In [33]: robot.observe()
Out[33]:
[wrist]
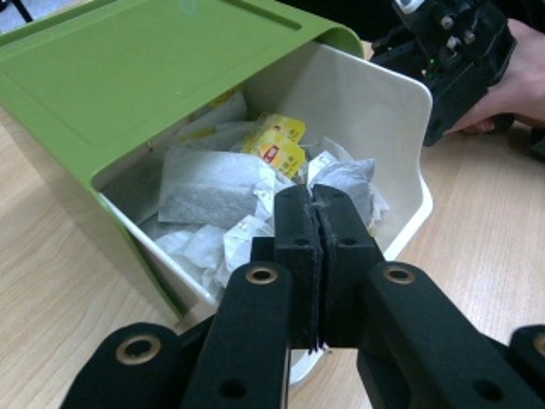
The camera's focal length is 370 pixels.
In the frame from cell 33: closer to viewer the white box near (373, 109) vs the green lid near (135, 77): the green lid
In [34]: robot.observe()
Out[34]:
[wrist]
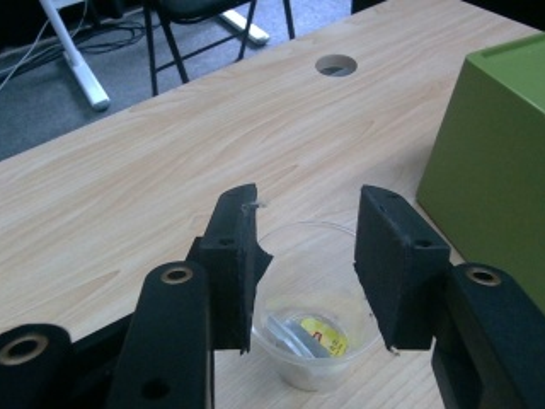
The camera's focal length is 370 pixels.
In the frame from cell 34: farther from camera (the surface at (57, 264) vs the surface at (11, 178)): the surface at (11, 178)
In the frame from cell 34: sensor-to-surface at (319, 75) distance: 16.9 inches
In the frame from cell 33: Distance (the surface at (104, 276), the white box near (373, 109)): 7.7 inches
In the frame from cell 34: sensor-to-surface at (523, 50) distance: 8.6 inches
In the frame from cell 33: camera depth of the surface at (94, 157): 5.0 inches
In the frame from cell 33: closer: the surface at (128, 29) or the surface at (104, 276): the surface at (128, 29)
